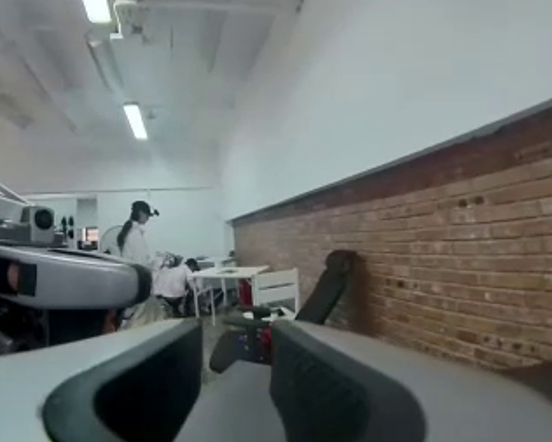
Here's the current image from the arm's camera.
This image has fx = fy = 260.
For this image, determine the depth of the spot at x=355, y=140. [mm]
1306
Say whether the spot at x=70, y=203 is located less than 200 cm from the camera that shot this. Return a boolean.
false
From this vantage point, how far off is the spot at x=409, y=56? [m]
0.895
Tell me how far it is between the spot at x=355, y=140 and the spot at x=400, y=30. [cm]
56.1
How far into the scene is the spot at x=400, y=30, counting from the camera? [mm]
897
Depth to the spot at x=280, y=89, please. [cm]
209.8
